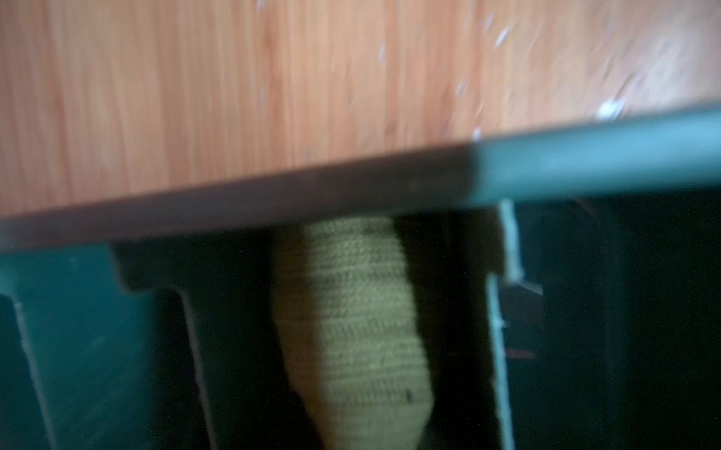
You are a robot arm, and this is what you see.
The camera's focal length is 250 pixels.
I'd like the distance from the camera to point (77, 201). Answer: Approximately 158mm.
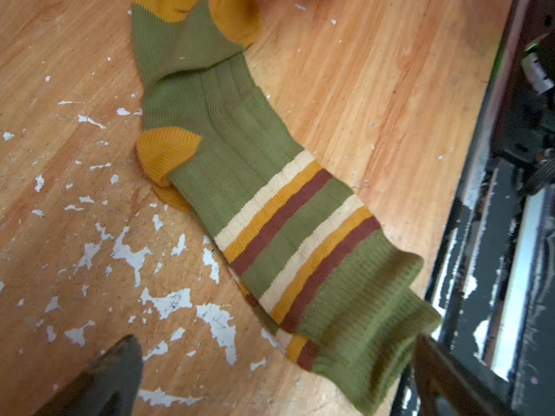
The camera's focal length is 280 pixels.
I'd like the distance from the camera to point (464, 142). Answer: Approximately 226mm.
